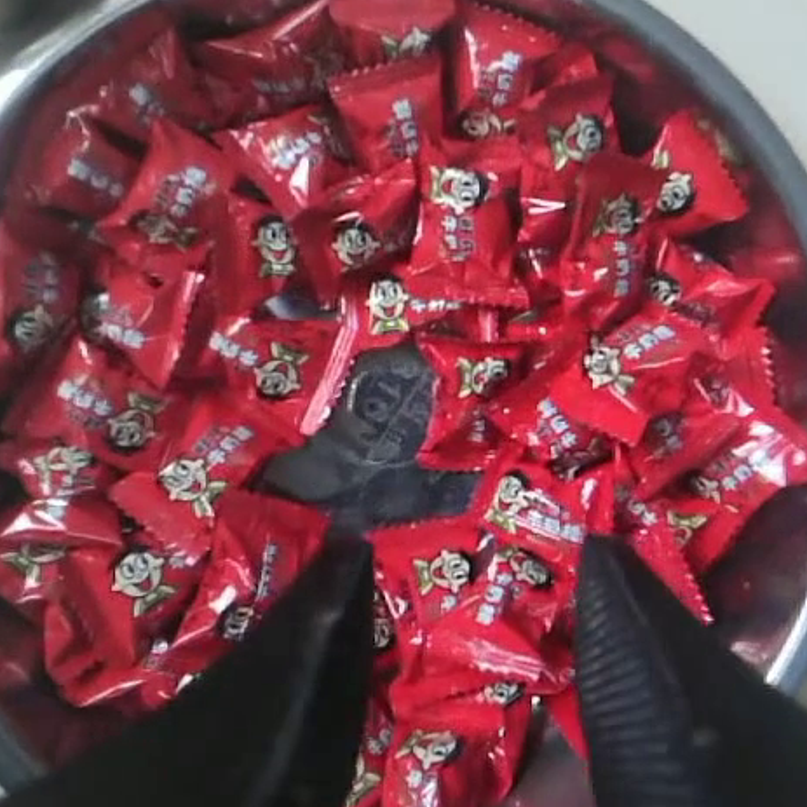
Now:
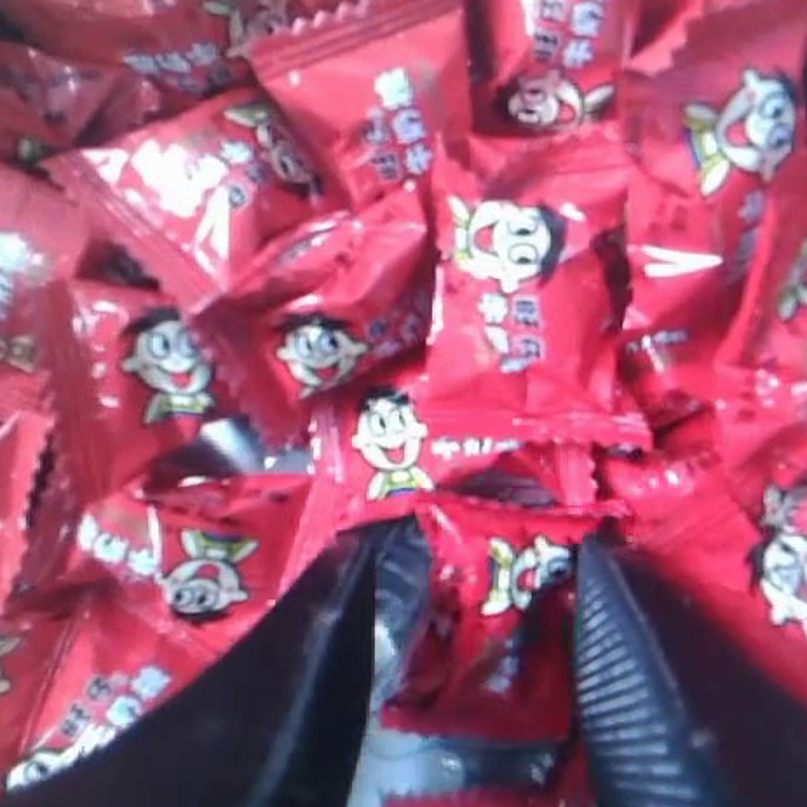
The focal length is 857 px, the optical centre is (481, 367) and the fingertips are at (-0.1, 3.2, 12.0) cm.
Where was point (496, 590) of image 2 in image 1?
[464, 384]
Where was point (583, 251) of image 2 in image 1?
[496, 196]
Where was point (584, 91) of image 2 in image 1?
[502, 119]
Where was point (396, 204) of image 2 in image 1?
[400, 170]
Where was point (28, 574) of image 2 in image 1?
[178, 367]
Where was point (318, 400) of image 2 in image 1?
[349, 276]
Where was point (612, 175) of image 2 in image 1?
[513, 160]
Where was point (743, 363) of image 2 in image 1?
[572, 259]
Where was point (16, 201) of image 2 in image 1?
[200, 152]
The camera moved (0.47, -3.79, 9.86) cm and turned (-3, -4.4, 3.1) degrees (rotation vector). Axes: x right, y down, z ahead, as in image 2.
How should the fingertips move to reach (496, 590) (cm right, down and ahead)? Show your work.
Same point in image 1: (464, 384)
Lens distortion: small
Without the rotation = (464, 384) rotated by (3, 4.4, -3.1) degrees = (530, 338)
Disparity in y = 338 - 590 = -252 px
Pixels from centre = 338 - 367 = -29 px
Depth = (focal length × move down - pixels from centre × move ahead) / disparity = (857 × (-3.79) - (-29) × 9.86) / (-252) = (-3248.03 - (-285.94)) / (-252) = -2962.09 / (-252) = 11.8 cm
Right of the camera = (x - centre x) × depth / focal length = (496 - 481) × 11.8 / 857 = 0.2 cm
Down from the camera = (y - centre y) × depth / focal length = (590 - 367) × 11.8 / 857 = 3.1 cm
From the fingertips = (right, down, depth) - fingertips = (0.2, 3.1, 11.8) - (-0.1, 3.2, 12.0) = (0.3, -0.1, -0.2) cm
Would the fingertips close on that exact spot? yes
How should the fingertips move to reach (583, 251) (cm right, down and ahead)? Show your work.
Same point in image 1: (496, 196)
Lens distortion: small
Without the rotation = (496, 196) rotated by (3, 4.4, -3.1) degrees = (552, 146)
Disparity in y = 146 - 251 = -105 px
Pixels from centre = 146 - 367 = -221 px
Depth = (focal length × move down - pixels from centre × move ahead) / disparity = (857 × (-3.79) - (-221) × 9.86) / (-105) = (-3248.03 - (-2179.06)) / (-105) = -1068.97 / (-105) = 10.2 cm
Right of the camera = (x - centre x) × depth / focal length = (583 - 481) × 10.2 / 857 = 1.2 cm
Down from the camera = (y - centre y) × depth / focal length = (251 - 367) × 10.2 / 857 = -1.4 cm
From the fingertips = (right, down, depth) - fingertips = (1.2, -1.4, 10.2) - (-0.1, 3.2, 12.0) = (1.3, -4.6, -1.8) cm
Would the fingertips close on that exact spot? no
